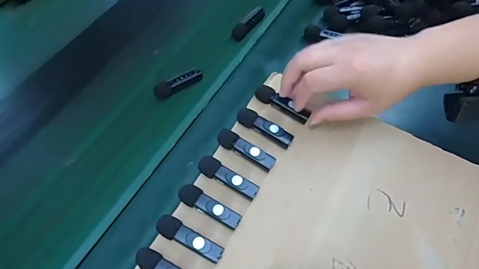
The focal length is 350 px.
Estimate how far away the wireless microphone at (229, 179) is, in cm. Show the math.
Opposite edges: (199, 160), (255, 196)
Actual size parallel to the image plane ~ 6.5 cm
Size in the image = sqrt((255 - 199)**2 + (196 - 160)**2) = 67 px
Depth = focal length * actual size / size in the image = 350 * 6.5 / 67 = 34.0 cm
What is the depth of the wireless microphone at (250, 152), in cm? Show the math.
Opposite edges: (218, 134), (274, 164)
Actual size parallel to the image plane ~ 6.6 cm
Size in the image = sqrt((274 - 218)**2 + (164 - 134)**2) = 64 px
Depth = focal length * actual size / size in the image = 350 * 6.6 / 64 = 36.1 cm
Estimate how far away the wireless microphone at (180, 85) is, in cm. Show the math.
Opposite edges: (154, 95), (200, 70)
Actual size parallel to the image plane ~ 6.8 cm
Size in the image = sqrt((200 - 154)**2 + (95 - 70)**2) = 52 px
Depth = focal length * actual size / size in the image = 350 * 6.8 / 52 = 45.8 cm
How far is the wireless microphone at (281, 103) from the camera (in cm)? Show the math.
Opposite edges: (256, 89), (308, 119)
Actual size parallel to the image plane ~ 6.7 cm
Size in the image = sqrt((308 - 256)**2 + (119 - 89)**2) = 60 px
Depth = focal length * actual size / size in the image = 350 * 6.7 / 60 = 39.1 cm
